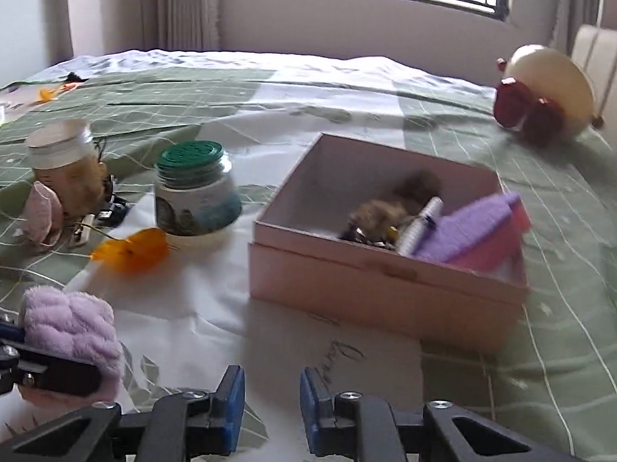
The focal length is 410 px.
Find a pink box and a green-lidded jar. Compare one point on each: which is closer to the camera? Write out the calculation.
Pink box: at (299, 263), depth ~ 28.6 cm
Green-lidded jar: at (196, 191), depth ~ 35.0 cm
Comparison: 28.6 < 35.0
Closer: pink box
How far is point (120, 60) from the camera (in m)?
1.263
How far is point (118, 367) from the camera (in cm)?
20.0
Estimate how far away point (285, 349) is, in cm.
28.2
